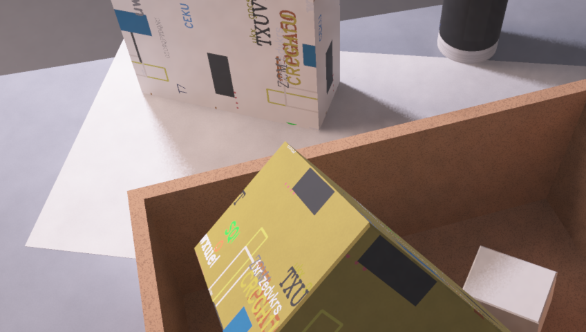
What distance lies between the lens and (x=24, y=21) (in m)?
1.74

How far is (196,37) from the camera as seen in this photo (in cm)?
52.2

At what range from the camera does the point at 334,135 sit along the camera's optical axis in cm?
55.7

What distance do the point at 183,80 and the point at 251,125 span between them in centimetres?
7.1

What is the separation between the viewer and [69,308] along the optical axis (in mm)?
470

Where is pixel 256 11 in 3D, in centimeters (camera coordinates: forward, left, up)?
(47.9, 2.7, 11.3)

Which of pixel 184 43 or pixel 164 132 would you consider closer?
pixel 184 43

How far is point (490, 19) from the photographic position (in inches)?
22.20

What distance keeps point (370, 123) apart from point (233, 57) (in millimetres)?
130

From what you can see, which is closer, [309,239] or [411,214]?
[309,239]

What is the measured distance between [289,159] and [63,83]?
0.42 meters

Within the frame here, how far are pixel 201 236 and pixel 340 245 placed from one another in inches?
9.04

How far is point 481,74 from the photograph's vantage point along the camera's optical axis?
592 millimetres

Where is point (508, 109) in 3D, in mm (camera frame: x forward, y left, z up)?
(403, -132, 35)

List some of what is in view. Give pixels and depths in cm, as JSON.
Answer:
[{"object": "block", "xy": [511, 289], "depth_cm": 38.8}]

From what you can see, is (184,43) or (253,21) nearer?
(253,21)

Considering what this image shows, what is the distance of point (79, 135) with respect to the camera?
57.4 centimetres

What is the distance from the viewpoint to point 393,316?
0.21 meters
